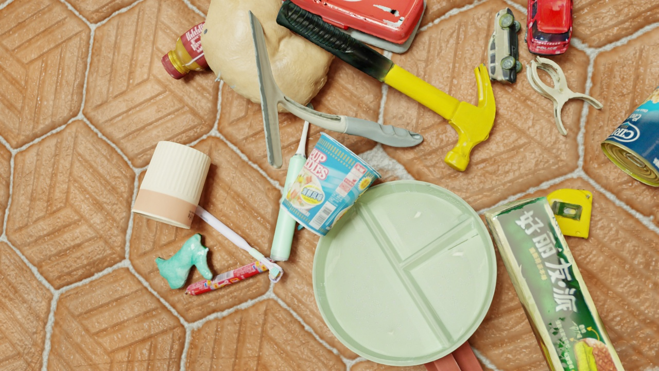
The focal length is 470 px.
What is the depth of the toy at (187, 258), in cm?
69.9
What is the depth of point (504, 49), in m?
0.57
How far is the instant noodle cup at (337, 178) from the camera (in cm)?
60.7
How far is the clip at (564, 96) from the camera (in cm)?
57.5
